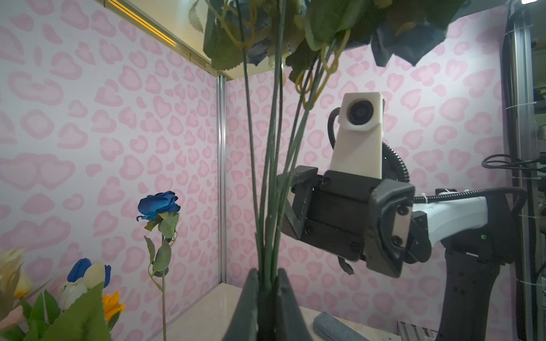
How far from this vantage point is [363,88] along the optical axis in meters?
0.712

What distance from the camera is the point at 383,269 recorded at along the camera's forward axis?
14.7 centimetres

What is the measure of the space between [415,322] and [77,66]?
48.80 inches

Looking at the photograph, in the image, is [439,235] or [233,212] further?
[233,212]

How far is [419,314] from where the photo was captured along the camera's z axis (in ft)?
2.086

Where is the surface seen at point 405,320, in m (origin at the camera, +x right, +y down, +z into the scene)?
(0.481, 0.481, 0.652)

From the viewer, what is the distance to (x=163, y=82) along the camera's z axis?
705 millimetres

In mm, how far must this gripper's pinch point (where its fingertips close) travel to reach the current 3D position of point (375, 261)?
102

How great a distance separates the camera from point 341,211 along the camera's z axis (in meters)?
0.174

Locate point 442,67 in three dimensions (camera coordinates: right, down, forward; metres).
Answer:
(0.566, -0.307, 0.607)

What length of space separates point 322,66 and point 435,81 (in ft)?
2.537

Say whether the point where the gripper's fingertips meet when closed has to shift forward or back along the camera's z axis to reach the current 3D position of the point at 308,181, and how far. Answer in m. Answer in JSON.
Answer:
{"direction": "forward", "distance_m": 0.089}

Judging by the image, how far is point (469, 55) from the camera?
578mm

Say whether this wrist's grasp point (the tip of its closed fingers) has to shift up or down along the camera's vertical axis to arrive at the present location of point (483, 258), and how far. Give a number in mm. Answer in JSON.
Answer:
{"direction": "down", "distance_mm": 91}

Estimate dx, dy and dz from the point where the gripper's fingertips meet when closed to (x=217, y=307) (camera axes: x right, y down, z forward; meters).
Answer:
(-0.186, 0.447, 0.645)

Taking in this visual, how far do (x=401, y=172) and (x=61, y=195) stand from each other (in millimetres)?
678

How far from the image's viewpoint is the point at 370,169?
0.183 metres

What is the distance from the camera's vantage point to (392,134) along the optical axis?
0.669 metres

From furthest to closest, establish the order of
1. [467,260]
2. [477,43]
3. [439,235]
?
1. [477,43]
2. [467,260]
3. [439,235]

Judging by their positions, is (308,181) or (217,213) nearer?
(308,181)

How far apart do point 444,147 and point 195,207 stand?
92.4cm

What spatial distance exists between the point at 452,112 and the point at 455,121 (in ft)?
0.092

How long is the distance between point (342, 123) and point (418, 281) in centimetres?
74.3

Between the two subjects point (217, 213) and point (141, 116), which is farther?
point (217, 213)

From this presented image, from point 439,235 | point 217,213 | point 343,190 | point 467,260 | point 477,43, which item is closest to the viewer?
point 343,190

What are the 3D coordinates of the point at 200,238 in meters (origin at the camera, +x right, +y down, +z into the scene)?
(-0.287, 0.282, 0.840)

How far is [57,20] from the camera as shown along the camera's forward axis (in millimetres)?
458
